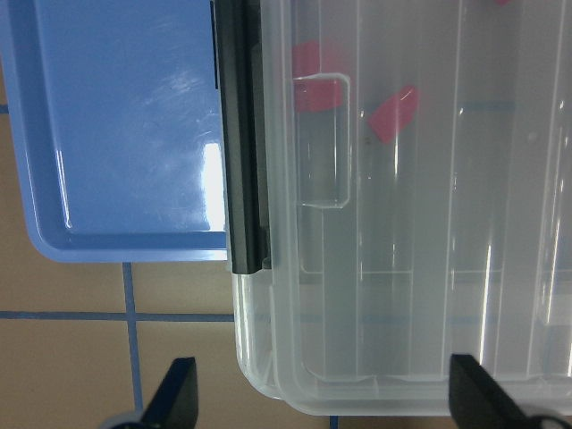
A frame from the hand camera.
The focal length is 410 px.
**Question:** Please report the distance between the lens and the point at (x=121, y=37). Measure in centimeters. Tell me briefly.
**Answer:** Estimated at 41.7cm.

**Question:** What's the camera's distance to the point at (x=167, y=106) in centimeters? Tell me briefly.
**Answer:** The depth is 43.0cm.

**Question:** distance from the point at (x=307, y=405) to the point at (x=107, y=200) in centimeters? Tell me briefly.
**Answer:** Approximately 30.4cm.

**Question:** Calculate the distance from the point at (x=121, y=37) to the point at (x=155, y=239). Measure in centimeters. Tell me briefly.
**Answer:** roughly 21.0cm

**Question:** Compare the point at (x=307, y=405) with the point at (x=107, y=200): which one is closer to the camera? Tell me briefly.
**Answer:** That would be the point at (x=307, y=405).

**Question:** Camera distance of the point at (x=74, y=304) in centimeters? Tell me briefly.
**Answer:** The depth is 48.4cm.

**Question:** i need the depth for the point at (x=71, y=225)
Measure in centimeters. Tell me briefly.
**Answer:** It's roughly 46.1cm from the lens.

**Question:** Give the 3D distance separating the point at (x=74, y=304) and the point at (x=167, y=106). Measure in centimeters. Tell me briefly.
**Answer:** It's about 25.6cm.

